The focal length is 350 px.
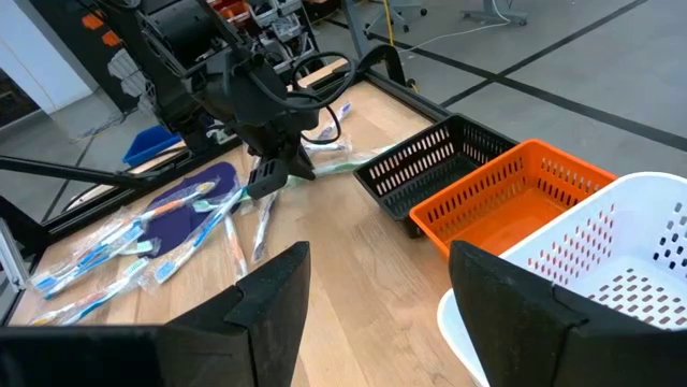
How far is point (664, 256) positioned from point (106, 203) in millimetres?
832

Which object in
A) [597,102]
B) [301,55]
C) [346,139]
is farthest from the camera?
[301,55]

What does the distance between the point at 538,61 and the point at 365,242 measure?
232.3cm

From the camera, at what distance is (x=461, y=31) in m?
2.948

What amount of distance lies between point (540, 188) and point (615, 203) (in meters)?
0.109

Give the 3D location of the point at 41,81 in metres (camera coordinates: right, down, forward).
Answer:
(-3.702, -1.400, 4.219)

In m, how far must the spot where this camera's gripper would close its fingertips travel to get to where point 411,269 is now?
0.263

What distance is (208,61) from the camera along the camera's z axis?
13.74 inches

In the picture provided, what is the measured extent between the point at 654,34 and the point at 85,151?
492.1cm

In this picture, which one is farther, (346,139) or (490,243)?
(346,139)

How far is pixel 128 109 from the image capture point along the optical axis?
414.6 cm

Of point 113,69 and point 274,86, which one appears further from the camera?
point 113,69

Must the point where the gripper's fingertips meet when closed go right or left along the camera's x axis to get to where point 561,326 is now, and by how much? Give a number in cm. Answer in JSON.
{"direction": "right", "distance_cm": 2.6}

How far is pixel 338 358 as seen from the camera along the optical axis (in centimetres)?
31.5

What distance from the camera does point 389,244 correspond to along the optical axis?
1.289 feet

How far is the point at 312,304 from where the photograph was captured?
1.205 ft

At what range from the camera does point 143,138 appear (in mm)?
2297

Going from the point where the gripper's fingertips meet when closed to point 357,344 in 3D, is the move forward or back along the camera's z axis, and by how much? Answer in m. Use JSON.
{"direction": "forward", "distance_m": 0.209}

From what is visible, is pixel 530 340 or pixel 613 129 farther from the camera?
pixel 613 129

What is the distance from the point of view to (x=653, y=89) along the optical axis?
1.658 meters

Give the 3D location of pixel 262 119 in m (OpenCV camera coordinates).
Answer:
(-0.084, -0.078, 0.356)

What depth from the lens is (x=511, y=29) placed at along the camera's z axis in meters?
2.663

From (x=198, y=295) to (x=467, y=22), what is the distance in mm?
3346

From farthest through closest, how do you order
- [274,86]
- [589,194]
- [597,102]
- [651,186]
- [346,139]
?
[597,102] > [346,139] > [274,86] > [589,194] > [651,186]

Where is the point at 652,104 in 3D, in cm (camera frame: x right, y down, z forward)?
(141.2, -41.9, 159.0)

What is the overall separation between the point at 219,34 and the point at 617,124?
72.10 inches

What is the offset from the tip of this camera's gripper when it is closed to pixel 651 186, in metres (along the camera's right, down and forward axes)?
(0.205, -0.025, 0.134)
